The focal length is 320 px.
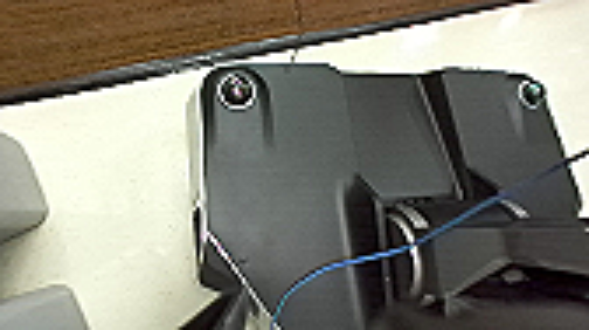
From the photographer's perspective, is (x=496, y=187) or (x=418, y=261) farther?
(x=496, y=187)

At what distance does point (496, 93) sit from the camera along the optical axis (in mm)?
588

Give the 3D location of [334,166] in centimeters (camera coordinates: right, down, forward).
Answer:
(5.9, 0.2, 46.1)

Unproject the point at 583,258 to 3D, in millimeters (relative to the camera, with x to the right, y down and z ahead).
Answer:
(234, 75, 257)

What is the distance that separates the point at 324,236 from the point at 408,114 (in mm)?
282

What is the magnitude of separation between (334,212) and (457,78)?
0.352 meters

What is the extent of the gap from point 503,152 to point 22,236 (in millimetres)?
902

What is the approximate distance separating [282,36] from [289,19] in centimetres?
4.6

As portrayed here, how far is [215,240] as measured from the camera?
0.396 metres

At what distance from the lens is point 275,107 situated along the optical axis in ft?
1.527

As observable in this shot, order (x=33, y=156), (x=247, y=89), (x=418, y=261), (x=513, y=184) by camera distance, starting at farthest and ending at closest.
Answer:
(x=33, y=156), (x=513, y=184), (x=247, y=89), (x=418, y=261)

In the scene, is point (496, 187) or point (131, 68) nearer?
point (496, 187)

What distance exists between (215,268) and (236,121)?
198 millimetres

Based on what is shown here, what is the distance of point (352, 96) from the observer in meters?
0.537

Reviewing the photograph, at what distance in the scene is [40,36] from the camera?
2.232 ft

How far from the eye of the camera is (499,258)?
31.0 centimetres

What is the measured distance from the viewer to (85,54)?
0.709 metres

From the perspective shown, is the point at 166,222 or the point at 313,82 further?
the point at 166,222

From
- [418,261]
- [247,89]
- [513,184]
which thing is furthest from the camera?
[513,184]

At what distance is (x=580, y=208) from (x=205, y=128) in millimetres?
671

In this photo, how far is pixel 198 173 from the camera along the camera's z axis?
430 millimetres

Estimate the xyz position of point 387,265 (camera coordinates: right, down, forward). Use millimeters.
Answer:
(114, 123, 391)

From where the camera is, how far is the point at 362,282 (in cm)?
41.7
